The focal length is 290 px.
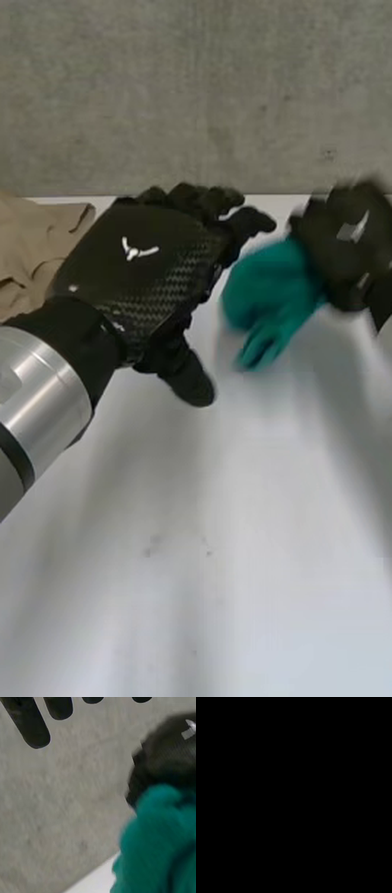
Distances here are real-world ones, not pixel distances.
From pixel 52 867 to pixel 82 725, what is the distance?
38.5 cm

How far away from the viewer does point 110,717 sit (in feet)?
2.832

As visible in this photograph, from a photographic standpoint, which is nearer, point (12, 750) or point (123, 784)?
point (12, 750)

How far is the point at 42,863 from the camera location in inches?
28.24

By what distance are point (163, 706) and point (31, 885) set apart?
27.38 inches

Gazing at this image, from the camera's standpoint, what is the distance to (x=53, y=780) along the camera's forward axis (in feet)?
2.484

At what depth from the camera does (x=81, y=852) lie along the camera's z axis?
2.516 ft

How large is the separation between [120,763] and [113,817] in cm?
16.3

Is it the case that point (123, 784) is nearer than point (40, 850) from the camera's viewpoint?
No

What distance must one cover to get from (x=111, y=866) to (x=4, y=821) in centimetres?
27.5

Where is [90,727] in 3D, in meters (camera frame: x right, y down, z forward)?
(-0.017, -0.187, 0.828)

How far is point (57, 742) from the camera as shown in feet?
2.542

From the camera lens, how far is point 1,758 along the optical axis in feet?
2.317

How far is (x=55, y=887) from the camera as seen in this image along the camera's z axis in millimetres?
723

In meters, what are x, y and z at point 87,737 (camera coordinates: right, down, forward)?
(-0.025, -0.159, 0.819)

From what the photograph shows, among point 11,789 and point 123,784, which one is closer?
point 11,789

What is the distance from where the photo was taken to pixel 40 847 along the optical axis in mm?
720

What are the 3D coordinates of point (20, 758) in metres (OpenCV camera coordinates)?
(-0.179, -0.085, 0.726)

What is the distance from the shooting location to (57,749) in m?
0.772

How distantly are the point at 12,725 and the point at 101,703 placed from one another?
0.262 metres

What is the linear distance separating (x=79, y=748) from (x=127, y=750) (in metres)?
0.158
